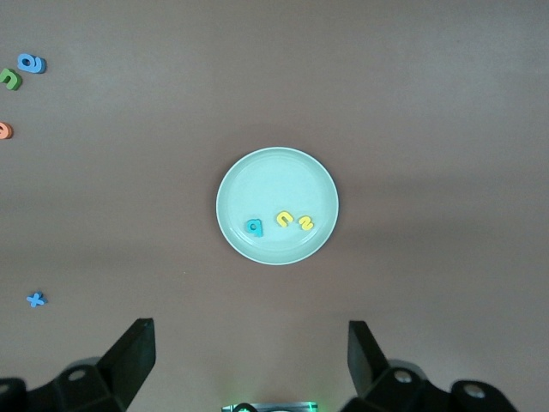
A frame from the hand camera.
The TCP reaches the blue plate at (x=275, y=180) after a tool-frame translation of 1.3 cm to the right, 5.8 cm up and 39.5 cm forward.
